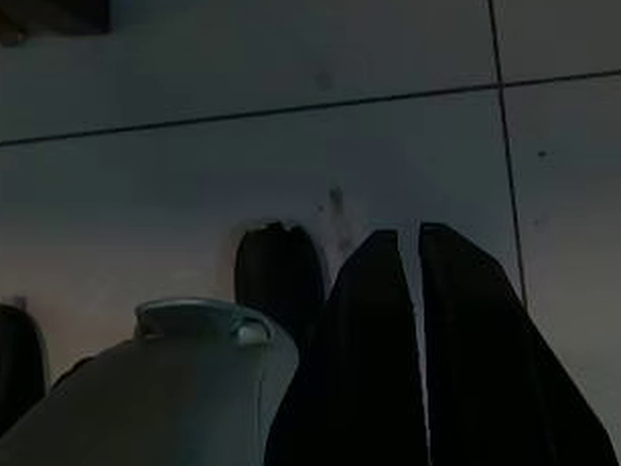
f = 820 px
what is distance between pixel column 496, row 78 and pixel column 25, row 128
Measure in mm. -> 391 millimeters.
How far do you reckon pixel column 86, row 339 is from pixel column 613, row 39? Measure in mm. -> 491 millimeters.
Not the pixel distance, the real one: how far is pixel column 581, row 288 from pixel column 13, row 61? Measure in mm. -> 501 millimeters.
